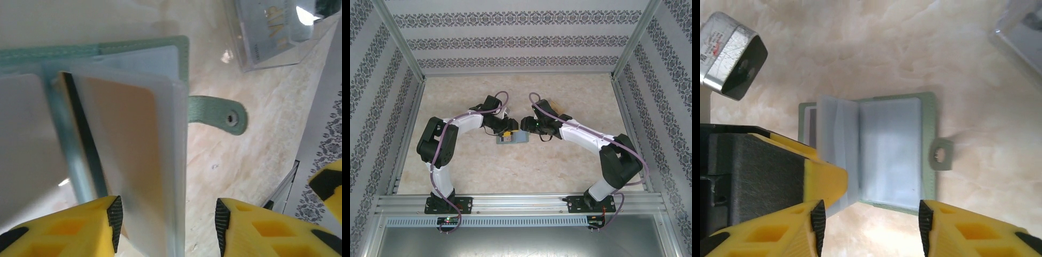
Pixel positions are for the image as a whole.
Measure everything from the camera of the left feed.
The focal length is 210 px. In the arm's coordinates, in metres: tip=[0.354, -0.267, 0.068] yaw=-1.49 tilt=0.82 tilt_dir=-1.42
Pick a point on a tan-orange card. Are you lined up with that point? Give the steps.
Tan-orange card: pixel (120, 128)
Where the gripper would land if it went straight down: (106, 163)
Gap right in the image ~ -0.012 m, ignoring height (the point only appears right of the landing spot because of the viewpoint)
Gap up in the image ~ 0.038 m
Image right, in the arm's axes = (cos(yaw), sin(yaw)) = (cos(-1.49), sin(-1.49)) = (0.081, -0.997)
Image up, in the arm's axes = (-sin(yaw), cos(yaw)) = (0.997, 0.081)
Move = gap right * image right + gap up * image up = -0.012 * (0.081, -0.997) + 0.038 * (0.997, 0.081) = (0.037, 0.015) m
Target = tip + move = (0.354, -0.267) + (0.037, 0.015) = (0.391, -0.252) m
Distance to move = sqrt(0.037**2 + 0.015**2) = 0.040 m
Lined up (within 0.02 m)? 0.040 >= 0.02, so no
